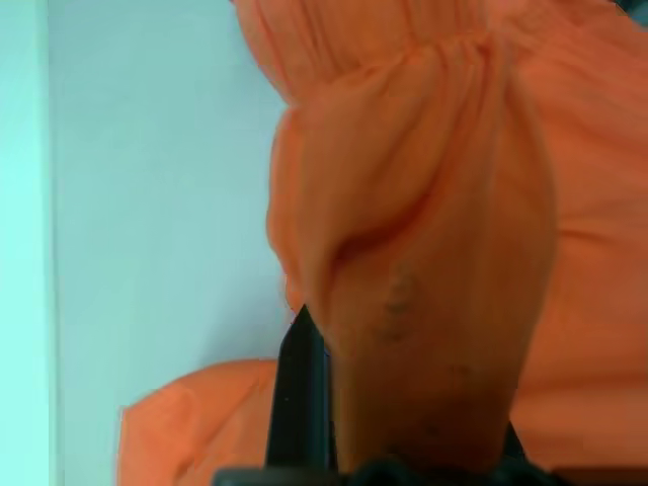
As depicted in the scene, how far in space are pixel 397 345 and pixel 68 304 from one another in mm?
262

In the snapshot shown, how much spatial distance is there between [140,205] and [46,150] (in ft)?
0.399

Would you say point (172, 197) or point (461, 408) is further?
point (172, 197)

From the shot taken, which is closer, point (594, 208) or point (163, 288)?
point (594, 208)

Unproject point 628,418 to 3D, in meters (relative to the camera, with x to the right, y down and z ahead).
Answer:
(0.107, 0.061, 0.135)

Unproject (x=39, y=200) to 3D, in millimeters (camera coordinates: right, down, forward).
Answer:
(-217, -34, 304)

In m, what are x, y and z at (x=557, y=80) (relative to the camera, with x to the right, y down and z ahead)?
(0.111, -0.077, 0.183)

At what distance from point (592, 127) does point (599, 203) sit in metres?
0.038

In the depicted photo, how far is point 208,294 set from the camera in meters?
0.235

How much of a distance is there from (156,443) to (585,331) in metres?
0.164

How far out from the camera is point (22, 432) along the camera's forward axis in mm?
237

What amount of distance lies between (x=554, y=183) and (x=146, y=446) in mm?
192

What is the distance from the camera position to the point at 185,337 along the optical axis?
22.9 cm

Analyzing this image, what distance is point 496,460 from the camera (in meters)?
0.060

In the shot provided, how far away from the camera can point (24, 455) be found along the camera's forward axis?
0.760 feet

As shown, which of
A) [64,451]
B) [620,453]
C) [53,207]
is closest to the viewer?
[620,453]

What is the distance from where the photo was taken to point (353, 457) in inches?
2.76

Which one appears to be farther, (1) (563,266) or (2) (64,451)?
(2) (64,451)

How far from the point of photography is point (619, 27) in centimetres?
18.7

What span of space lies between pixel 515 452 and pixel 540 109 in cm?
16.5

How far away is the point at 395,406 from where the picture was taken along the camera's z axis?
0.229 feet

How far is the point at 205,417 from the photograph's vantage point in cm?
14.0

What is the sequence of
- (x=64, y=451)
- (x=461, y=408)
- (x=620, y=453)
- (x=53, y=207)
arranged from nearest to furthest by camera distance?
1. (x=461, y=408)
2. (x=620, y=453)
3. (x=64, y=451)
4. (x=53, y=207)
